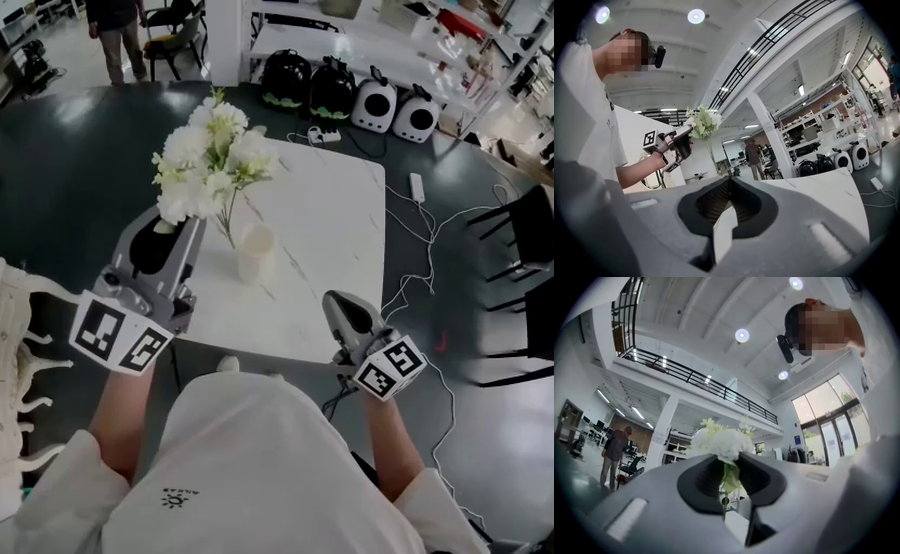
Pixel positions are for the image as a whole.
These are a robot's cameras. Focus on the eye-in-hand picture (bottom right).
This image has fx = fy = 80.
### Looking at this photo, what's the depth of the point at column 758, row 379 (feet)?
16.7 feet

### What's the distance to the point at column 676, row 401 from the camera position (feet)?
5.5 feet

### What's farther from the viewpoint: the point at column 723, row 401 or the point at column 791, row 413?
the point at column 791, row 413

### Depth reading at the point at column 699, row 423 (feet)?
11.5 feet

### What's the distance between the point at column 758, row 379 and the point at column 741, row 382 (feet)?
5.5 feet

### Can you tell how far the point at column 761, row 348 is from the camera (feet)?
11.3 feet

### Where along the depth axis is the point at column 741, row 382, counting from the camera (feet)?
13.9 feet

